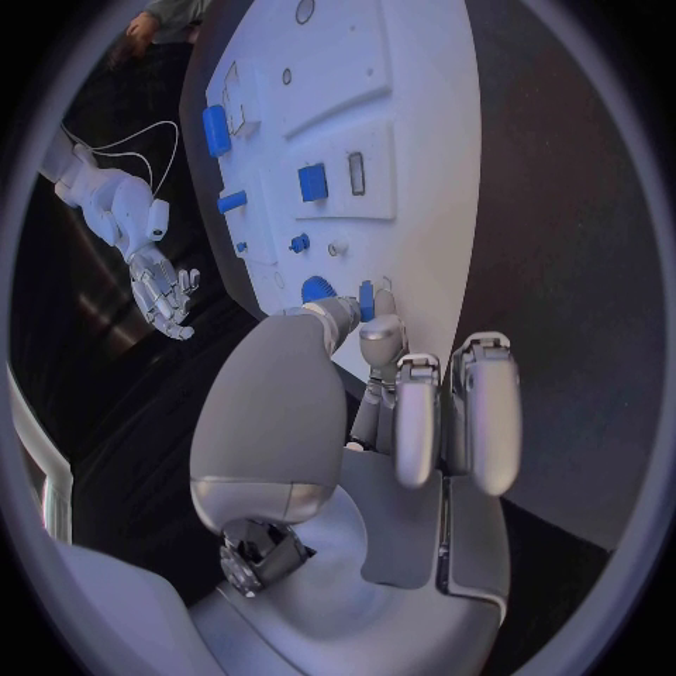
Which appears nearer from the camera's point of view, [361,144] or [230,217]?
[361,144]

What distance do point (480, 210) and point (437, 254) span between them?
3.7 centimetres

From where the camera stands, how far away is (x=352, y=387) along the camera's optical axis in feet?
0.894

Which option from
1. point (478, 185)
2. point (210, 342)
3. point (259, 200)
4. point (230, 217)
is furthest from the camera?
point (210, 342)

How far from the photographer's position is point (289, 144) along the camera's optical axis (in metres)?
0.143

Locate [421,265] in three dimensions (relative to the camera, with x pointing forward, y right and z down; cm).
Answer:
(12.3, 5.6, -4.1)

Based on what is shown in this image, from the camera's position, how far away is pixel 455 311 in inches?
4.75

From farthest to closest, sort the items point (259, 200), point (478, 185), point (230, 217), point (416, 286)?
point (230, 217)
point (259, 200)
point (416, 286)
point (478, 185)

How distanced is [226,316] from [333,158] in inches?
48.71

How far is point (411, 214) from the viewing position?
4.34 inches

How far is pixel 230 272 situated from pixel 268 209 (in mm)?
353

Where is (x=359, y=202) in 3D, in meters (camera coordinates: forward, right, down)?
(0.125, 0.013, -0.079)

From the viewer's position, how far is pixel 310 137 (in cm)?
12.6

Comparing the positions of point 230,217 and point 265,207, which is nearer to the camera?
point 265,207

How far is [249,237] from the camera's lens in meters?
0.257

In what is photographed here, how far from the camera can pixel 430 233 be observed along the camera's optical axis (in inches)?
4.25

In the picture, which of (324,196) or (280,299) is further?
(280,299)

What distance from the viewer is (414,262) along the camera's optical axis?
0.414ft

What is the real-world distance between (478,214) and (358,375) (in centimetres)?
19.4

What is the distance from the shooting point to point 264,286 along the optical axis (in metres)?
0.336

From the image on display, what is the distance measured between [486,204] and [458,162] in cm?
2.5

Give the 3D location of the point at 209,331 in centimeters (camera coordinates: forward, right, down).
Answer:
(100.9, -81.1, -3.3)

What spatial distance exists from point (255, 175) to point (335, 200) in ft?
0.447
